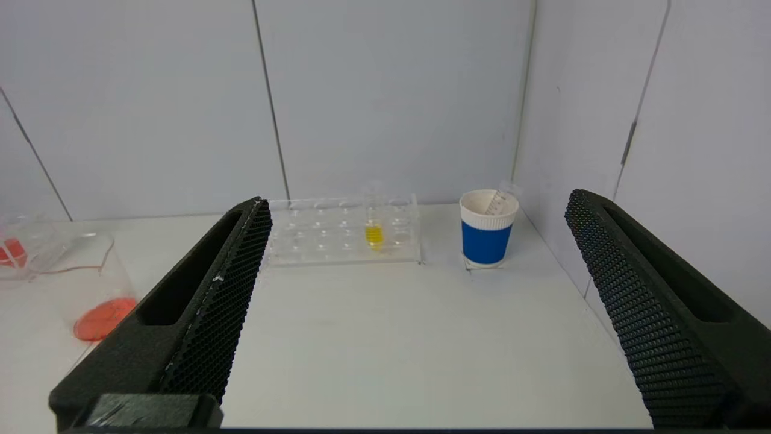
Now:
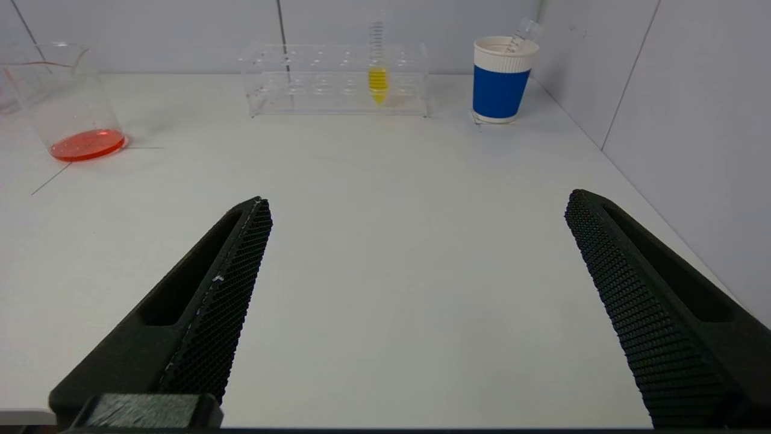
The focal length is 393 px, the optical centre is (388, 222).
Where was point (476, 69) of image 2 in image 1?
[463, 223]
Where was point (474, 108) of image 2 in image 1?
[465, 253]
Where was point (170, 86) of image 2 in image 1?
[182, 233]
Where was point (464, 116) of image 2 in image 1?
[455, 260]
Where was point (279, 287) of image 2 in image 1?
out of view
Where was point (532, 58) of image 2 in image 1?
[512, 216]
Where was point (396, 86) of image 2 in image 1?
[391, 238]
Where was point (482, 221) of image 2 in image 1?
[478, 401]
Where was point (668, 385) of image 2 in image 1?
on the gripper
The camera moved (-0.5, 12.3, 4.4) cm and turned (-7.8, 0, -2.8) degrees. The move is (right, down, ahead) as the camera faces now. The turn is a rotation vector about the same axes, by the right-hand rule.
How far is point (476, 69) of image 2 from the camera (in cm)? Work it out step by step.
In image 1: (463, 223)
Lens distortion: small
With the camera's turn undone = (463, 223) rotated by (7.8, 0, 2.8) degrees = (465, 173)
Parallax in y = 173 - 69 = 104 px
Pixels from centre = 173 - 222 = -49 px
Depth = (focal length * move down - pixels from centre * move ahead) / parallax = (393 * 12.3 - (-49) * 4.4) / 104 = (4833.9 - (-215.6)) / 104 = 5049.5 / 104 = 48.6 cm
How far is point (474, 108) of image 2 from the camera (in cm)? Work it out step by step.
In image 1: (465, 253)
Lens distortion: small
With the camera's turn undone = (465, 253) rotated by (7.8, 0, 2.8) degrees = (465, 203)
Parallax in y = 203 - 108 = 95 px
Pixels from centre = 203 - 222 = -19 px
Depth = (focal length * move down - pixels from centre * move ahead) / parallax = (393 * 12.3 - (-19) * 4.4) / 95 = (4833.9 - (-83.6)) / 95 = 4917.5 / 95 = 51.8 cm
